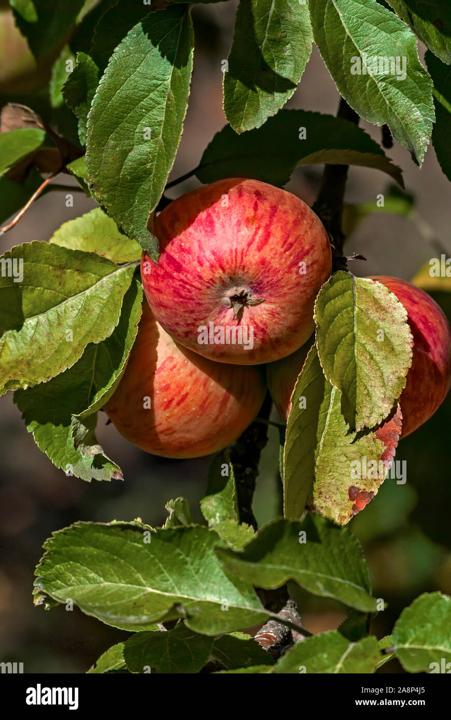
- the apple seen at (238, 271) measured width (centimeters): 6.9
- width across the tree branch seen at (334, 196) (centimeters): 1.2
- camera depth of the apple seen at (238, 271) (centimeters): 39.5
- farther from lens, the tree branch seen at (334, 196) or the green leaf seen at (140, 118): tree branch
